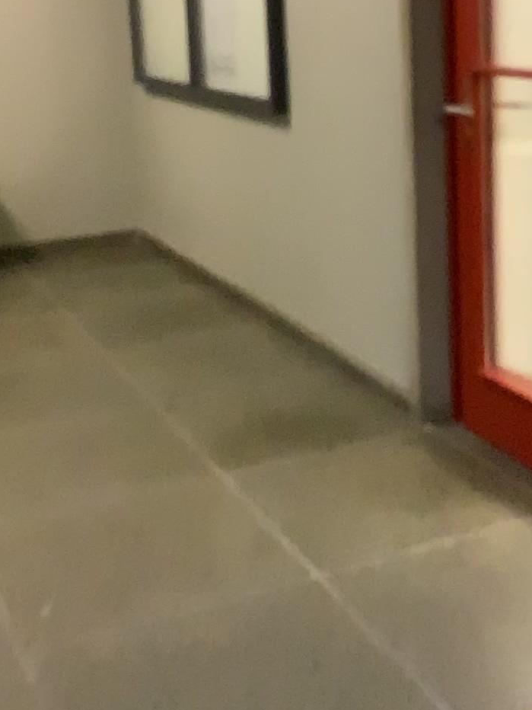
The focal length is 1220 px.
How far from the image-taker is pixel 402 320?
12.8 feet

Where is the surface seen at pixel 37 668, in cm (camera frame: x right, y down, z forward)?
(-47, 65, 265)

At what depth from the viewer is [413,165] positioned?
12.1 ft

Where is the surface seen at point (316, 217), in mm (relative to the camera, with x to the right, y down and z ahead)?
(185, -499, 4416)

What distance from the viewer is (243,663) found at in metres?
2.62

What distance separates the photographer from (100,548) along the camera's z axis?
317 cm

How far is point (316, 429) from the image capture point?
389 centimetres

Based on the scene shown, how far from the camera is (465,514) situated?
322 cm

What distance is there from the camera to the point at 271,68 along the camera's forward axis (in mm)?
4660

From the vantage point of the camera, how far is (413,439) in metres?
3.75

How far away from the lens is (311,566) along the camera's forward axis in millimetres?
3009

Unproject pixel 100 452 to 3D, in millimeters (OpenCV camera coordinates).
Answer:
(-501, 290, 3796)
